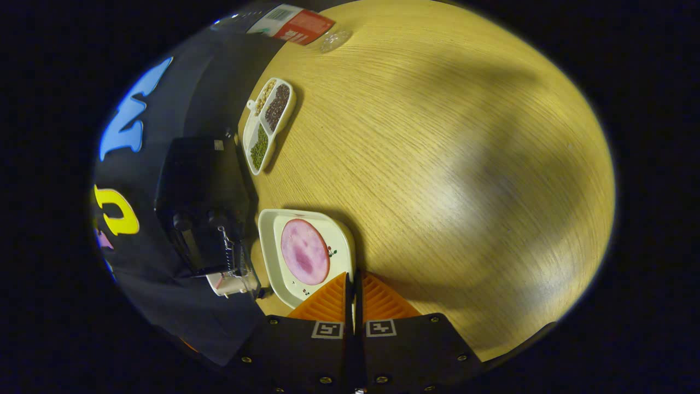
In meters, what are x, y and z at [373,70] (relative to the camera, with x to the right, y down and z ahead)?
(0.018, -0.125, 0.108)

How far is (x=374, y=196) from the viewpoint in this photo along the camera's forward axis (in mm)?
123

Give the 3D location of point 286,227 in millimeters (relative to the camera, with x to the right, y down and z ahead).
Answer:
(-73, 34, 186)

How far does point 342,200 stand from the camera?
0.472 feet

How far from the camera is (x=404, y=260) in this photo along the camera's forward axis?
11.2 cm

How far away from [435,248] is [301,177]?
14.8 centimetres

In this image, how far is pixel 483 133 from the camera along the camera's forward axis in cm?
7.1

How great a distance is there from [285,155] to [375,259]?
16.7 centimetres

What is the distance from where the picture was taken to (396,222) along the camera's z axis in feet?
0.37

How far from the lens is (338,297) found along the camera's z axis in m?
0.10

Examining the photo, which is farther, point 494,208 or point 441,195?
point 441,195

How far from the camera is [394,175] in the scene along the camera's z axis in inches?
4.41

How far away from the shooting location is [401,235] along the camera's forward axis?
11.2 centimetres

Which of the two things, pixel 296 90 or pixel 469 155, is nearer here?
pixel 469 155

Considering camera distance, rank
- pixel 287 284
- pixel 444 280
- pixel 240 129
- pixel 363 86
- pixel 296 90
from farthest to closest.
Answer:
pixel 240 129 > pixel 287 284 > pixel 296 90 > pixel 363 86 > pixel 444 280

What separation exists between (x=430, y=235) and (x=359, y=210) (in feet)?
0.19

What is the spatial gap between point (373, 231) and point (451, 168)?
0.242ft

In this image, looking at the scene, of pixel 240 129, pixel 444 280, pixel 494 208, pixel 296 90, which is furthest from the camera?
pixel 240 129

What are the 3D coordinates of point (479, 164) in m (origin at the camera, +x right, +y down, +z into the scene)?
(0.070, -0.023, 0.076)

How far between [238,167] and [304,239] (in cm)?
24.3

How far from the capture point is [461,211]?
0.09m

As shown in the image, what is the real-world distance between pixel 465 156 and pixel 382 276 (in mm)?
112
